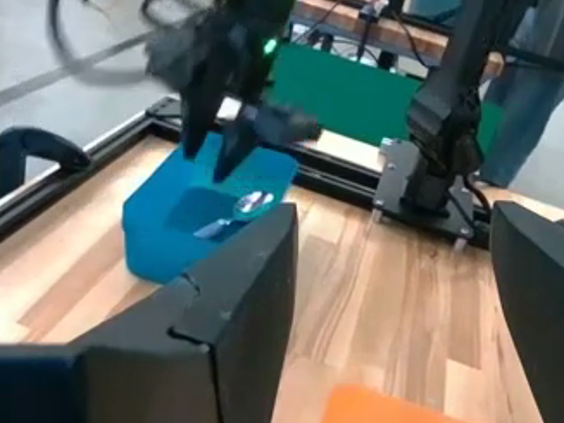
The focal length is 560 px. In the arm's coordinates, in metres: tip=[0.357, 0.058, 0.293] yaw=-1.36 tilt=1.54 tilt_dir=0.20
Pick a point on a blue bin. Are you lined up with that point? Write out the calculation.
Blue bin: pixel (166, 232)
Going straight down, the gripper lands: below the picture
Offset right in the picture ≈ -0.106 m
Offset up in the picture ≈ 0.294 m
Picture right, in the arm's axes = (cos(yaw), sin(yaw)) = (cos(-1.36), sin(-1.36)) = (0.209, -0.978)
Picture up, in the arm's axes = (-sin(yaw), cos(yaw)) = (0.978, 0.209)
Move = offset right × picture right + offset up × picture up = -0.106 × (0.209, -0.978) + 0.294 × (0.978, 0.209) = (0.265, 0.165) m
Target = tip + move = (0.357, 0.058) + (0.265, 0.165) = (0.622, 0.223) m
Distance to move = √(0.265² + 0.165²) = 0.312 m
Lined up (within 0.02 m)? 0.312 ≥ 0.02, so no
